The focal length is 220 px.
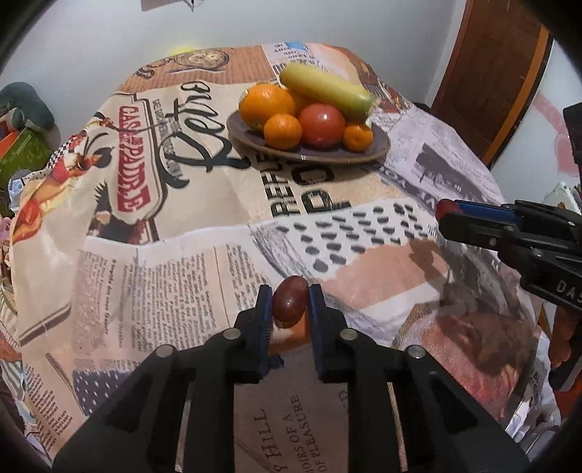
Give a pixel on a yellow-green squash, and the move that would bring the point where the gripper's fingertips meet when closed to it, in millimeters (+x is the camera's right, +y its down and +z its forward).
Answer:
[326,91], offset (35, -179, 61)

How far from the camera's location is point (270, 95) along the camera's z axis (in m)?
0.193

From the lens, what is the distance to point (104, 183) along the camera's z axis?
16.7cm

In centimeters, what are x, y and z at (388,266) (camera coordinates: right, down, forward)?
(7.3, 2.4, 15.6)

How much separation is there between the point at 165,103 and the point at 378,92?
0.399 metres

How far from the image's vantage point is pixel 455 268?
0.162m

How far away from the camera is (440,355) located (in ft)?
0.368

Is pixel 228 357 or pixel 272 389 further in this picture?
pixel 272 389

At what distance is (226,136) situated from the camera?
9.24 inches

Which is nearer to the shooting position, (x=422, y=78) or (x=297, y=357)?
(x=297, y=357)

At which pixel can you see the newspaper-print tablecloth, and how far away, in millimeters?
[153,277], 141 millimeters

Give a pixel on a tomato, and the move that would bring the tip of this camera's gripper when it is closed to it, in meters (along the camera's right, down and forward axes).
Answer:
(321, 124), offset (0.029, -0.141, 0.068)

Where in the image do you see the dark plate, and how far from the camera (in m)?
(378, 147), 0.220 m

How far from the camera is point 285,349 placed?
0.120 meters

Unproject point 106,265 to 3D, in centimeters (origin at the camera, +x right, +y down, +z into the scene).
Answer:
(-13.9, 2.3, 12.4)

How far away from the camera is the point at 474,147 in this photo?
4.421 feet

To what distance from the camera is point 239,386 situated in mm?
103

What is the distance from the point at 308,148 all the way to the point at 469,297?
0.213m

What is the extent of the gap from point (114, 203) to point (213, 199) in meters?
0.100

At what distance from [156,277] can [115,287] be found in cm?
3.4

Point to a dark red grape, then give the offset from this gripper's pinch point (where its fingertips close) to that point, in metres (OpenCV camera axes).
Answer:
(290, 306), offset (0.000, 0.002, -0.021)

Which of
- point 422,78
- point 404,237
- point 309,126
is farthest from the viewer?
point 422,78
